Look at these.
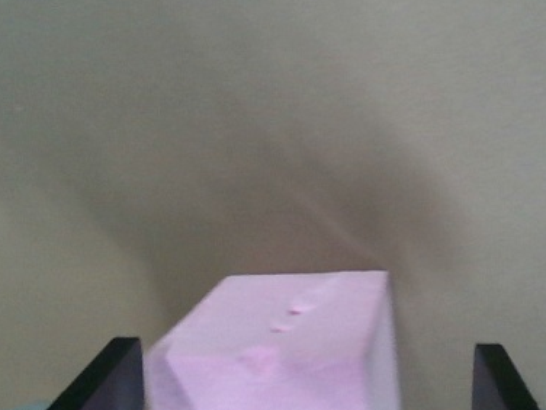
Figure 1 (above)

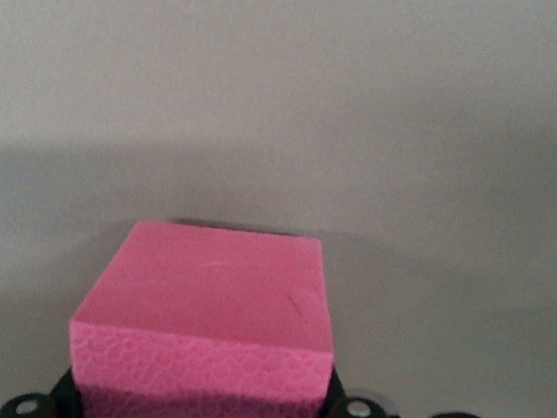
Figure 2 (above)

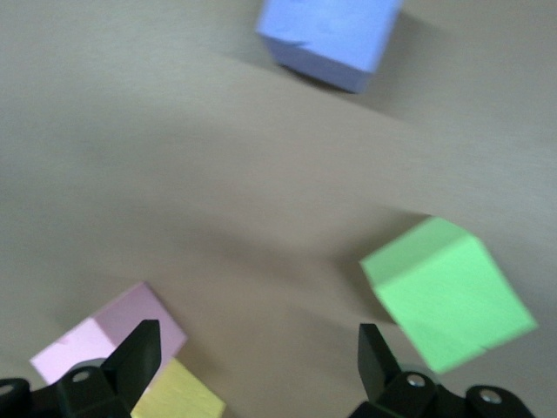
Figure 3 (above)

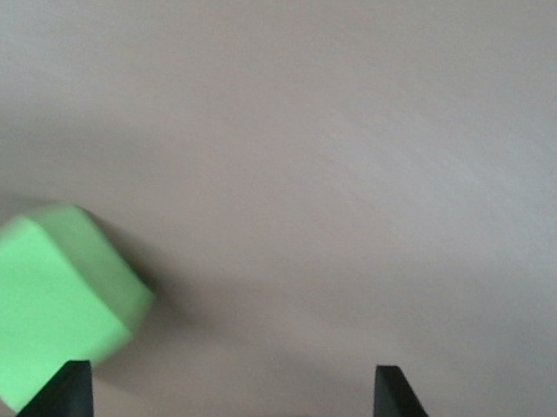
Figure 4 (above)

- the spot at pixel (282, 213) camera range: 0.251 m
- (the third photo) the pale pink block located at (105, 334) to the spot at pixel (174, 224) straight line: 0.088 m
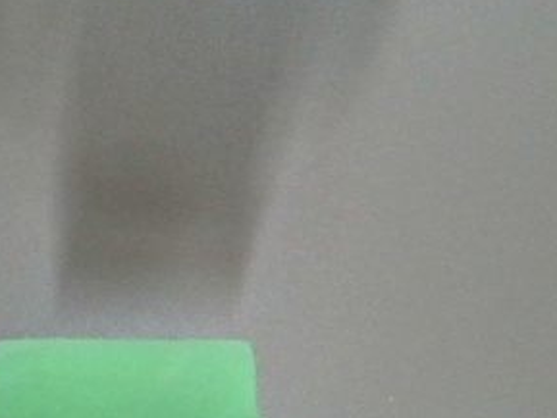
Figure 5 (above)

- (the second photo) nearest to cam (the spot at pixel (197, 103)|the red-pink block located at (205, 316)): the red-pink block located at (205, 316)
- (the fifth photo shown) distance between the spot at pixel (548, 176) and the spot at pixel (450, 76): 0.050 m
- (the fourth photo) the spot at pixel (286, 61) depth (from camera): 0.243 m
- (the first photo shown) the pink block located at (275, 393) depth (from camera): 0.149 m
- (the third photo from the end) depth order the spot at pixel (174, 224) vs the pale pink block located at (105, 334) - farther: the spot at pixel (174, 224)
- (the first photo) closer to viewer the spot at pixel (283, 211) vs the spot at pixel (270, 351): the spot at pixel (270, 351)
